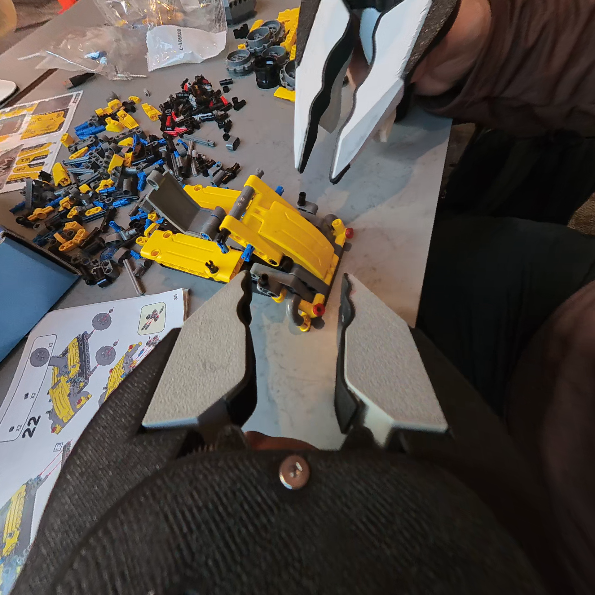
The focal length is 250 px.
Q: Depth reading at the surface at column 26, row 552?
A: 0.127 meters
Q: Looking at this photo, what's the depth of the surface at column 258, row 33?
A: 0.322 meters
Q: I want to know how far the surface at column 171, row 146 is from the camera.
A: 0.265 meters
